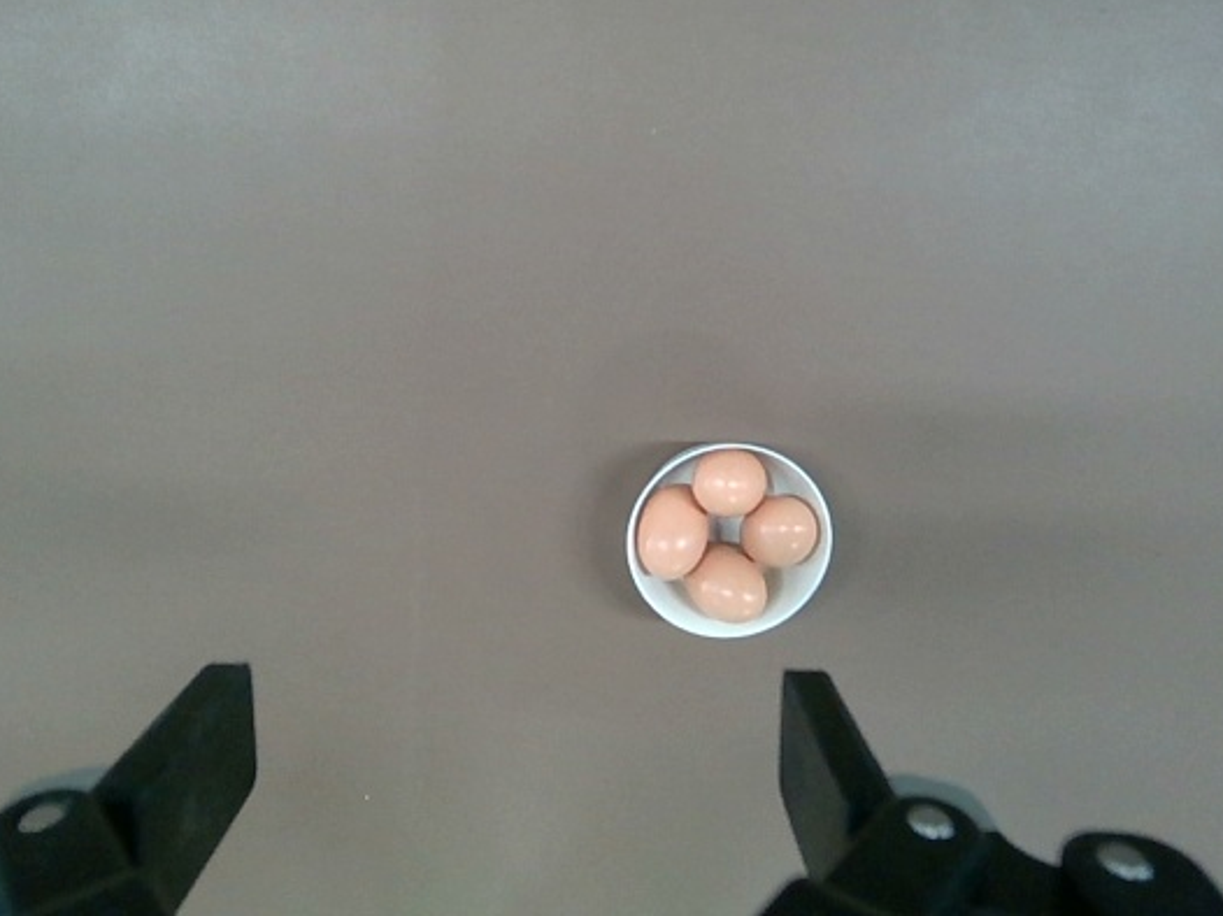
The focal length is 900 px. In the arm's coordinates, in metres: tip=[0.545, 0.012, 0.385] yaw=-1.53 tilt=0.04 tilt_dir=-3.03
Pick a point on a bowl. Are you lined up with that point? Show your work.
Bowl: at (731, 538)
Where the gripper would land: (558, 360)
Offset right in the picture ≈ 0.102 m
Offset up in the picture ≈ -0.105 m
Picture right, in the arm's axes = (cos(yaw), sin(yaw)) = (cos(-1.53), sin(-1.53)) = (0.041, -0.999)
Picture up, in the arm's axes = (-sin(yaw), cos(yaw)) = (0.999, 0.041)
Move = offset right × picture right + offset up × picture up = 0.102 × (0.041, -0.999) + (-0.105) × (0.999, 0.041) = (-0.101, -0.106) m
New position = tip + move = (0.545, 0.012) + (-0.101, -0.106) = (0.444, -0.094) m
Distance to move = √((-0.101)² + (-0.106)²) = 0.146 m
Lined up (within 0.02 m)? 0.146 ≥ 0.02, so no
